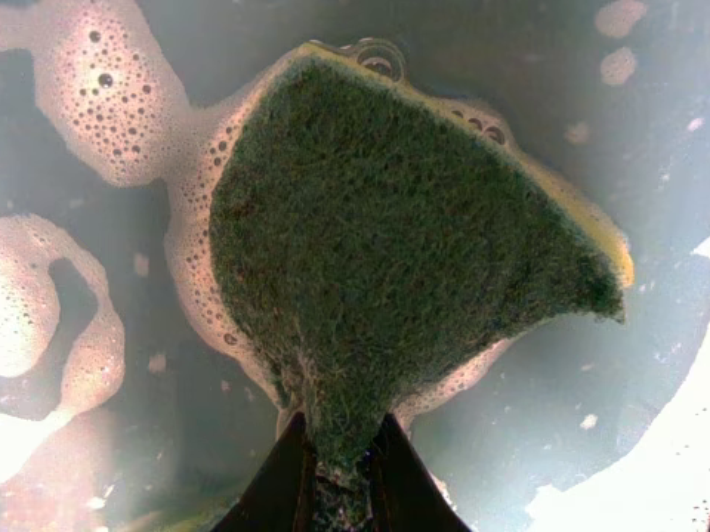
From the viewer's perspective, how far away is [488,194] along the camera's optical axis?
0.08 meters

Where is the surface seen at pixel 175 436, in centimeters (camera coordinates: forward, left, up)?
(9.3, 3.5, -3.4)

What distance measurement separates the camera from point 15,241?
3.21 inches

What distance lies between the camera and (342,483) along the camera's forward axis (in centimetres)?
8.0

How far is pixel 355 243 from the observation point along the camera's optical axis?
82 mm

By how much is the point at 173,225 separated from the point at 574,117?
7.3 cm

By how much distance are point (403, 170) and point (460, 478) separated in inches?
2.53

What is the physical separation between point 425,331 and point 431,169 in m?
0.03

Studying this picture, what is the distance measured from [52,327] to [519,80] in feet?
0.31

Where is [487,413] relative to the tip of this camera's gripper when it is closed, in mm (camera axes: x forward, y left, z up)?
(0, -30, 5)

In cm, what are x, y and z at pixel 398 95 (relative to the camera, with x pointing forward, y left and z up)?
(7.9, -0.7, 2.8)

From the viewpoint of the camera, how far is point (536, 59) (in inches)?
3.27

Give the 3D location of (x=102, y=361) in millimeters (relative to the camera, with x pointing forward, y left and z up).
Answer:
(87, 47, -18)

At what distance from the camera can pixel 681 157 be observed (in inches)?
3.48

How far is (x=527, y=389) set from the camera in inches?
3.73

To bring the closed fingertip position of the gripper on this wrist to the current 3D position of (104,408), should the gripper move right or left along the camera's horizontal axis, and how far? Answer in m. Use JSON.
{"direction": "left", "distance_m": 0.044}

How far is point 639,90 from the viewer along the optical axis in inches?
3.35

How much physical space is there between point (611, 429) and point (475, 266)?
0.05 metres

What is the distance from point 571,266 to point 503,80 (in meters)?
0.04

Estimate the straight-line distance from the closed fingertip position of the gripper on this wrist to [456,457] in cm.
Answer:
2.5

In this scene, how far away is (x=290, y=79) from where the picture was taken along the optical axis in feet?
0.26
